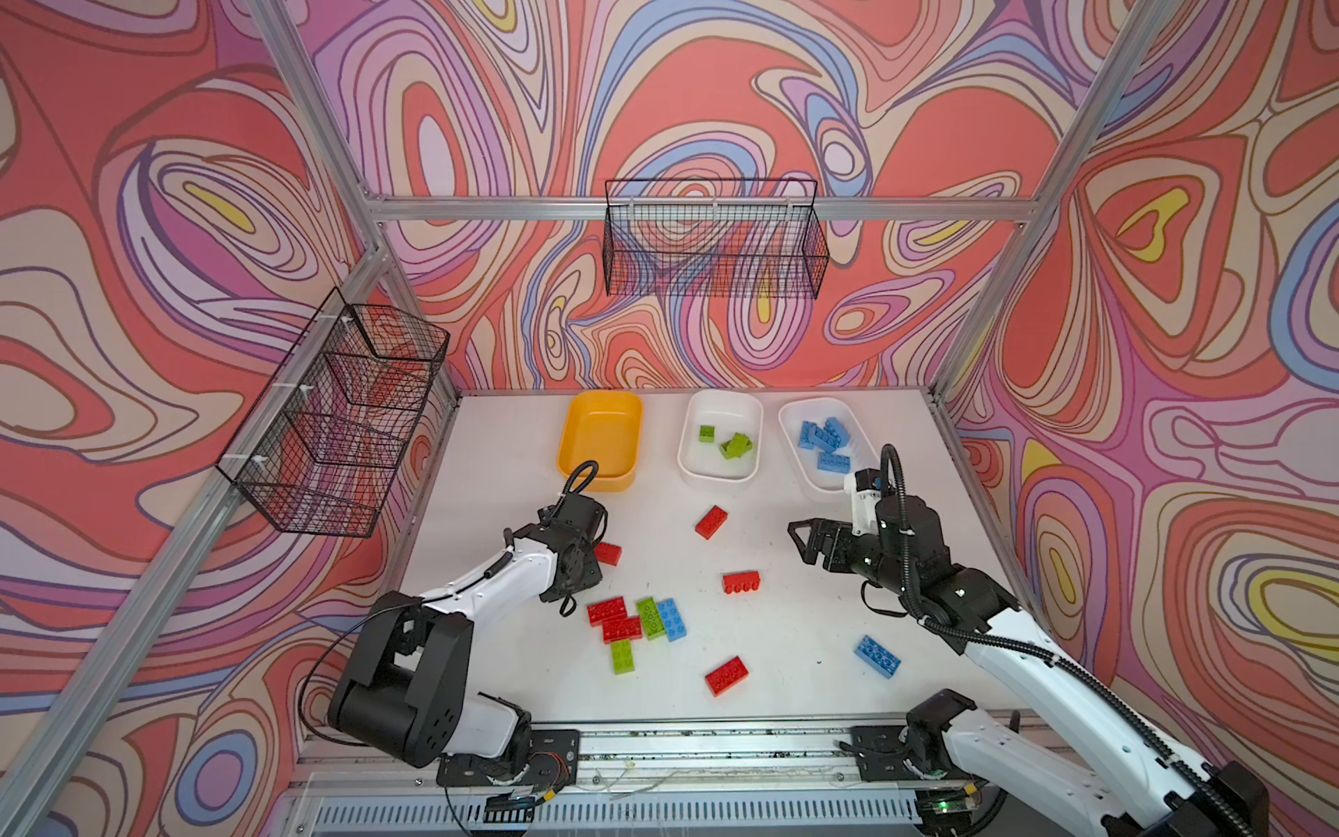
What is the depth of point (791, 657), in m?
0.840
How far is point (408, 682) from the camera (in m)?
0.430
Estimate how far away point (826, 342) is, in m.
1.199
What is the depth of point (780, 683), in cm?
81.8
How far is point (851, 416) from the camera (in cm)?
112.1
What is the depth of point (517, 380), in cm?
126.3
